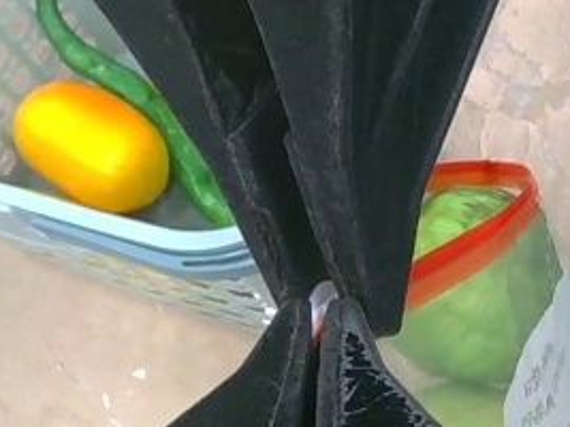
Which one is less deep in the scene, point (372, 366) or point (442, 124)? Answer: point (372, 366)
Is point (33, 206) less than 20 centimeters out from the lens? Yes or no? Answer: No
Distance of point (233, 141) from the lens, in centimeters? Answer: 13.9
